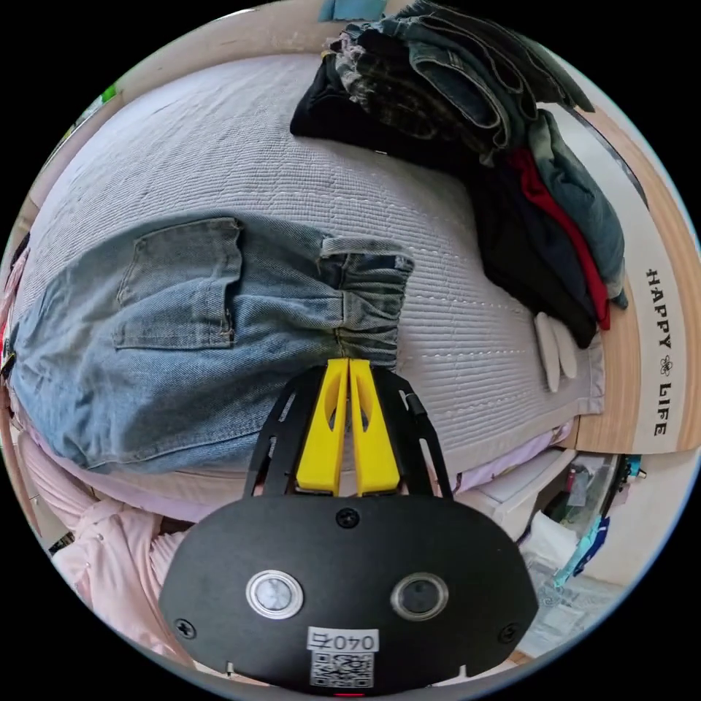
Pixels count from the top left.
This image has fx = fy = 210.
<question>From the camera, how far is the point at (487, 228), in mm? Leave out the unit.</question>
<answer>207</answer>
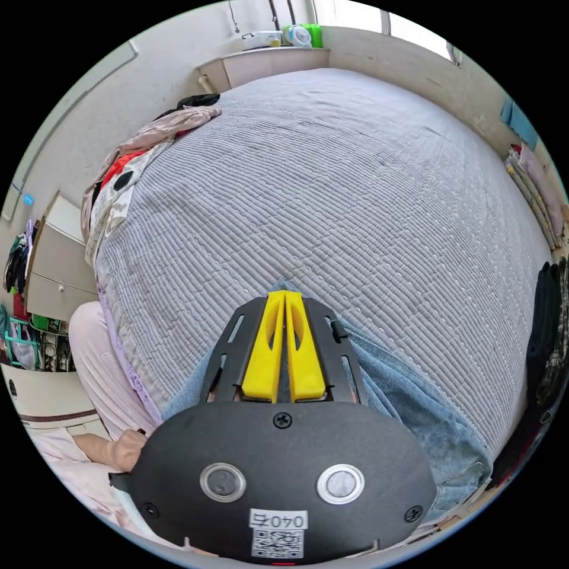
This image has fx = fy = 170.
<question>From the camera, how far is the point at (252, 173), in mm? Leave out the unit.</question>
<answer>210</answer>
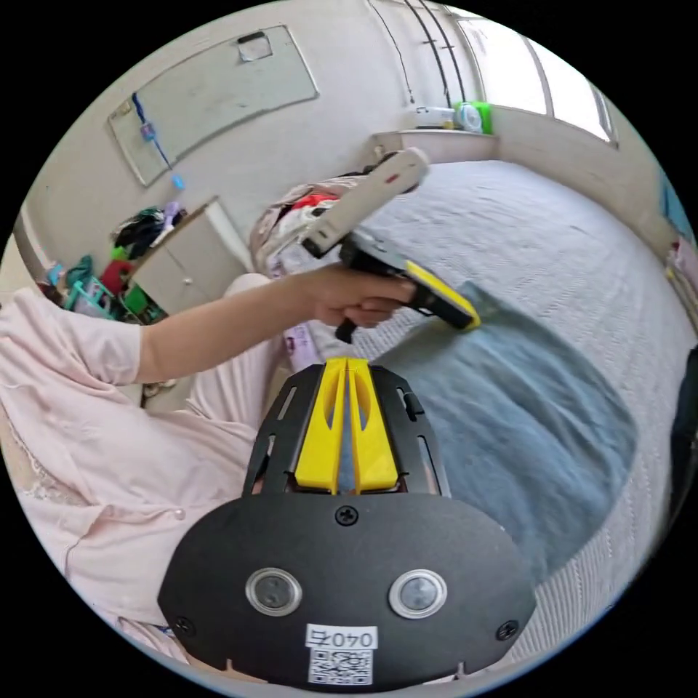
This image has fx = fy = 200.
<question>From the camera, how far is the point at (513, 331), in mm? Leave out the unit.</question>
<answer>175</answer>
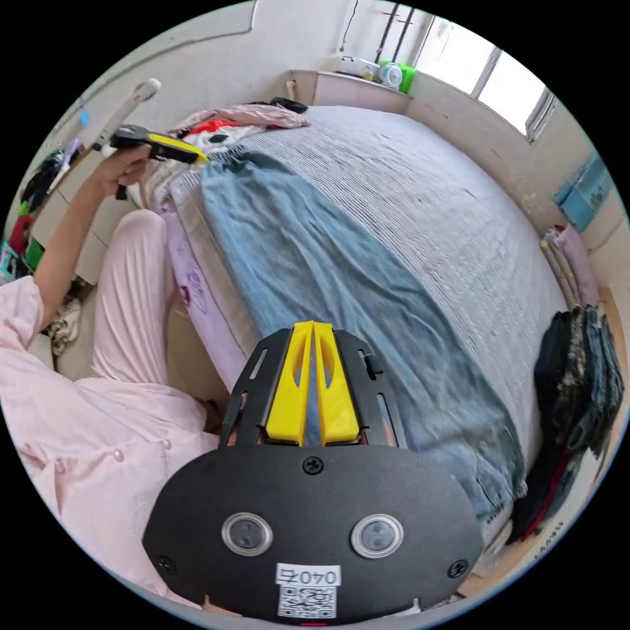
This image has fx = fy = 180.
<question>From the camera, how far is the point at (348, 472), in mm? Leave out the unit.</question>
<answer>42</answer>
